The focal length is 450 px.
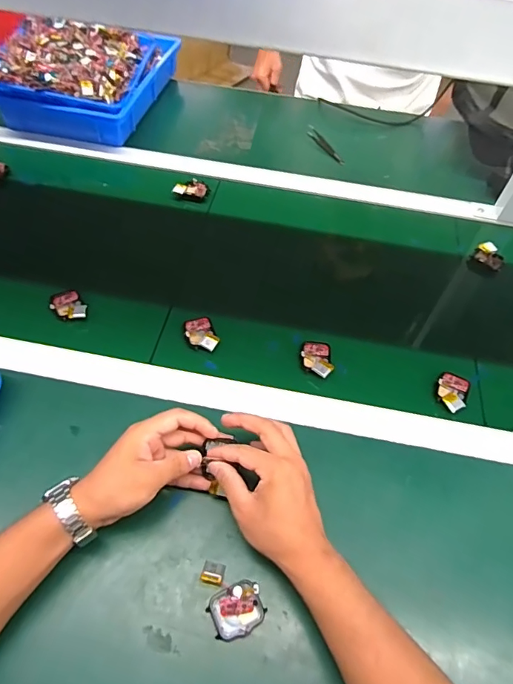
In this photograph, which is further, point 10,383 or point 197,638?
point 10,383

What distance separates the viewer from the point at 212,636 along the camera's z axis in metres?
0.388

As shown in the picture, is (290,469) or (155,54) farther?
(155,54)

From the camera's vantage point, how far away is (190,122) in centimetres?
100.7

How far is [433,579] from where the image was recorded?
42.9 cm

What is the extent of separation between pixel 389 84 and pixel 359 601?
999 millimetres

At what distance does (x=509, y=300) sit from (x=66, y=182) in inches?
33.91

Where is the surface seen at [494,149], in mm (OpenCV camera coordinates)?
(407, -328, 768)

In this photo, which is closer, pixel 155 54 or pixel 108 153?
pixel 108 153

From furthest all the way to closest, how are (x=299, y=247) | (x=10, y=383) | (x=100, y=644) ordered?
1. (x=299, y=247)
2. (x=10, y=383)
3. (x=100, y=644)

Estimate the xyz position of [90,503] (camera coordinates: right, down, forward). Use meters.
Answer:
(-0.143, 0.139, 0.389)

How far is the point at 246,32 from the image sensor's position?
255 mm

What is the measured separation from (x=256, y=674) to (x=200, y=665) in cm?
4.7

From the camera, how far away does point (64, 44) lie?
818mm

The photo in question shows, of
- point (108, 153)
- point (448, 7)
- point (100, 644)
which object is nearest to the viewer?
point (448, 7)

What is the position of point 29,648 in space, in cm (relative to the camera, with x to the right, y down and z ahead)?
(-18.7, 25.3, 37.1)

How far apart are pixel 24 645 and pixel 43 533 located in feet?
0.296

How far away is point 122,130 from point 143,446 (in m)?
0.595

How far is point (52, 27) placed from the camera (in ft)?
2.706

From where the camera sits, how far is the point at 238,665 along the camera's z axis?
1.244ft

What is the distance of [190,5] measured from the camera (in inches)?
9.75

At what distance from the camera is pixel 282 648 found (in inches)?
15.31

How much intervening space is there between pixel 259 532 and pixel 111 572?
0.145 m
